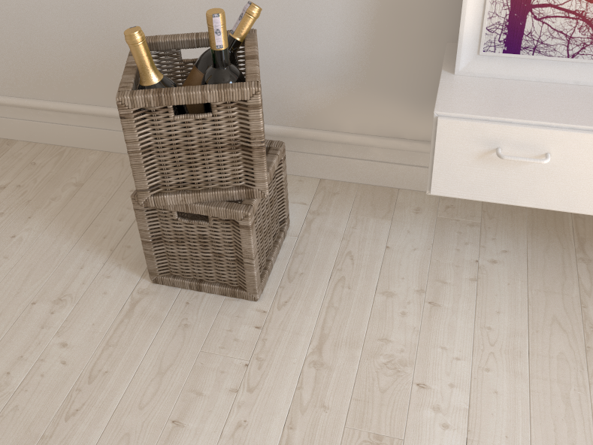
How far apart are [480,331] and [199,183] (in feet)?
2.24

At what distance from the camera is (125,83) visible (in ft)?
4.16

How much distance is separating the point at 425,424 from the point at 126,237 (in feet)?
2.91

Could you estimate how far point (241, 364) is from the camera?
1.42 metres

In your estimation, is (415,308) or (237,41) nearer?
(237,41)

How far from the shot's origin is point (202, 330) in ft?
4.89

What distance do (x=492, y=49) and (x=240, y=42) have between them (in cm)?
54

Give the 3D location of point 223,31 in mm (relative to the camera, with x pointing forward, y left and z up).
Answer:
(1220, 137, 359)

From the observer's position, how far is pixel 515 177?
135 cm

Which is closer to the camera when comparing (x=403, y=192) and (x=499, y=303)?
(x=499, y=303)

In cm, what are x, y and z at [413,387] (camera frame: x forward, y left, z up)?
(136, -23, -33)

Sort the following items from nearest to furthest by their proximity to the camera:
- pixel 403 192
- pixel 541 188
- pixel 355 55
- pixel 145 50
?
pixel 145 50
pixel 541 188
pixel 355 55
pixel 403 192

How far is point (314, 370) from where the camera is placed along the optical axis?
1401mm

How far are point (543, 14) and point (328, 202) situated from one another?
29.2 inches

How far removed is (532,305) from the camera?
151cm

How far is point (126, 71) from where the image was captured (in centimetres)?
131

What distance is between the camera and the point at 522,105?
1320 mm

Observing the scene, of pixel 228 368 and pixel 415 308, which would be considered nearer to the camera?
pixel 228 368

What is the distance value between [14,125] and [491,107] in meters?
1.50

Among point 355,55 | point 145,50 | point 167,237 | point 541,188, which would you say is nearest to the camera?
point 145,50

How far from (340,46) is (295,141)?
0.32 metres

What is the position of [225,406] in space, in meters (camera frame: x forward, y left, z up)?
(1.34, 0.14, -0.36)

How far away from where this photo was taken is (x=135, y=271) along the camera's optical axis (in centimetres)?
164
